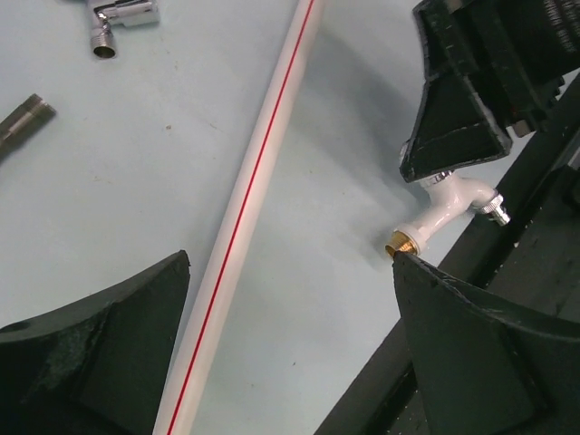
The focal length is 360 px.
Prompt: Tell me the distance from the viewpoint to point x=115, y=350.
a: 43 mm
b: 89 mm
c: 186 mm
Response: b

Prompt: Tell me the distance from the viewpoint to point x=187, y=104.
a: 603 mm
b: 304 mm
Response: b

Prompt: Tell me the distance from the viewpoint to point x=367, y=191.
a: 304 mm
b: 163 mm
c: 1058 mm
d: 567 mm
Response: a

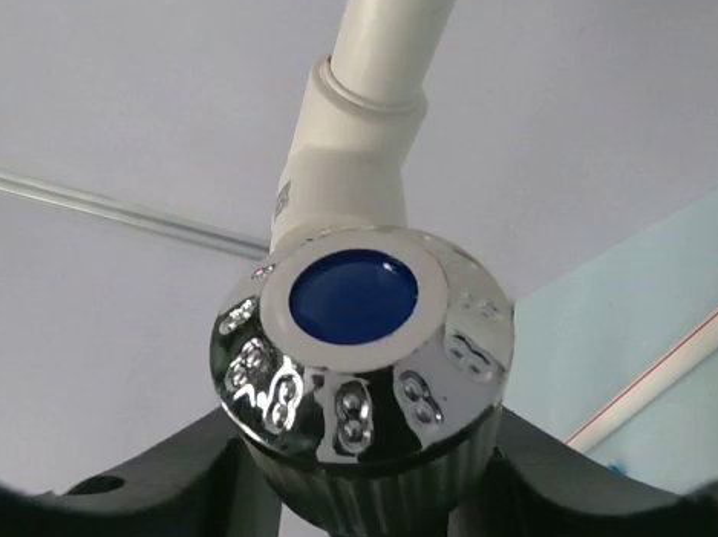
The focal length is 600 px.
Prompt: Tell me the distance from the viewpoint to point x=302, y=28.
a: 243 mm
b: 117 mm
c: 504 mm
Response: c

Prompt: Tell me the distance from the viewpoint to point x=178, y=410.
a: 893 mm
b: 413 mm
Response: a

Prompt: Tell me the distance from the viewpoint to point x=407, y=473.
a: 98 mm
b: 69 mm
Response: b

